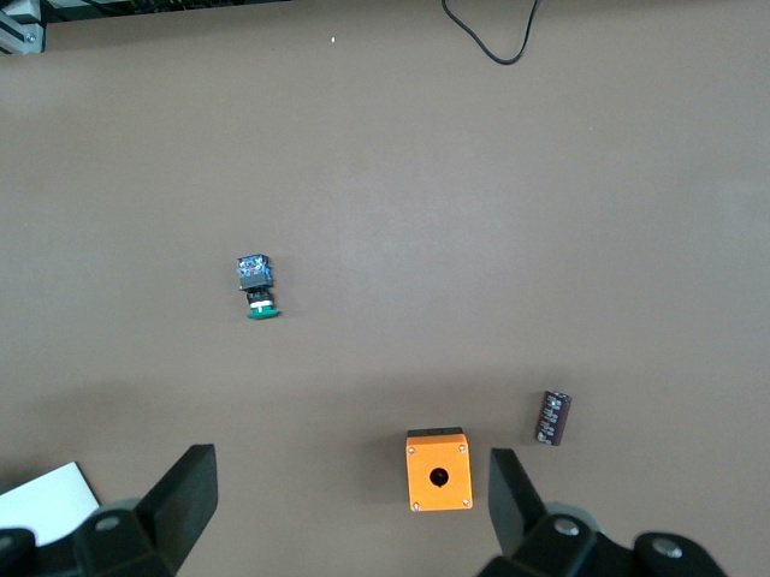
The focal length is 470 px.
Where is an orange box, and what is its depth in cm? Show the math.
Pixel: (437, 451)
Edge pixels: (407, 471), (469, 467)
Apparent size = sqrt((469 - 407)^2 + (471 - 467)^2) = 62 px
Physical size: about 7.3 cm
Distance from the camera = focal length * physical size / apparent size = 470 * 7.3 / 62 = 55.3 cm
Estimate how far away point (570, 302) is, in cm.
58.9
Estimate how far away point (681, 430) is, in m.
0.581
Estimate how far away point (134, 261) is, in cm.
62.7
